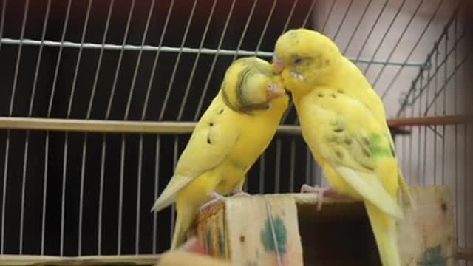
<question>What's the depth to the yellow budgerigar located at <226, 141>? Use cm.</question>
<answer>87.8 cm</answer>
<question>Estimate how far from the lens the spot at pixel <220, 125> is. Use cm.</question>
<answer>88.2 cm</answer>
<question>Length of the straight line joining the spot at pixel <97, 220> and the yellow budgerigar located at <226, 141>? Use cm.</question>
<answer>19.6 cm</answer>
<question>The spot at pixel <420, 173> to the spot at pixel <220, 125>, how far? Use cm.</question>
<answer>30.3 cm</answer>
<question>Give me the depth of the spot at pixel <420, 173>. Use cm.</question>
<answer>112.6 cm</answer>
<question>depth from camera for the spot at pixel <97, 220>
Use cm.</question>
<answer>102.8 cm</answer>
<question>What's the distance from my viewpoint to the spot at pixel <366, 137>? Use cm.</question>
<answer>82.7 cm</answer>
